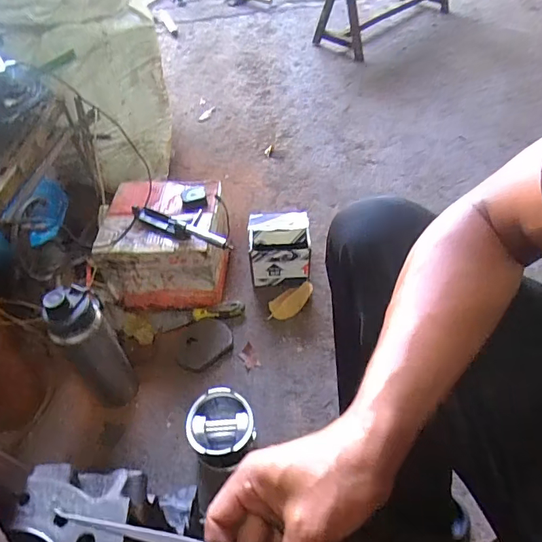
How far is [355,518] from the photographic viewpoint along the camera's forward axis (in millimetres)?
269

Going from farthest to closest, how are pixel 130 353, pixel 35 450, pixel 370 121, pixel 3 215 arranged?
pixel 370 121 > pixel 130 353 > pixel 35 450 > pixel 3 215

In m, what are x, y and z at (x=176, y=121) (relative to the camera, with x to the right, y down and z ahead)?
(-0.311, -0.491, 1.486)

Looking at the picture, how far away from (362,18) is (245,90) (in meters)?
0.99

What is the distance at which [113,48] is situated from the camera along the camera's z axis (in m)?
1.00

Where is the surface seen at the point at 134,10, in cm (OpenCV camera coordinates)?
(-31.5, -60.1, 104.2)

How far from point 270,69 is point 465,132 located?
0.74 meters

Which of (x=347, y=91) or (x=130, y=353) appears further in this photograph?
(x=347, y=91)

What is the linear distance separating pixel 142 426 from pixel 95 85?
2.451ft

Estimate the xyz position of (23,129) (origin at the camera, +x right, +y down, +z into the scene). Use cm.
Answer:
(-40.6, -23.1, 74.1)

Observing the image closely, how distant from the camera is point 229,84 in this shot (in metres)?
1.60

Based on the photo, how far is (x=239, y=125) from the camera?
141.0cm

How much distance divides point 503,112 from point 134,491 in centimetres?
149.7

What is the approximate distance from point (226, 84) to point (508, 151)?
93.8 centimetres

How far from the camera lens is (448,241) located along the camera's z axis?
0.37m

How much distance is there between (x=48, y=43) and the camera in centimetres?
95.9

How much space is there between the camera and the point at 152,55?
1084 millimetres

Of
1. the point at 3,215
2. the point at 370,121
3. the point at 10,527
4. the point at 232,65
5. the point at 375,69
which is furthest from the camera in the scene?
the point at 232,65

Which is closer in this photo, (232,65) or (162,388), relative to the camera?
(162,388)

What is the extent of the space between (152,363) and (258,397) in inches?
8.39

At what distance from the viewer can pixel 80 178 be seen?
1.25m

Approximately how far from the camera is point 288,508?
27.4cm

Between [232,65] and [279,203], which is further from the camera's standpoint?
[232,65]
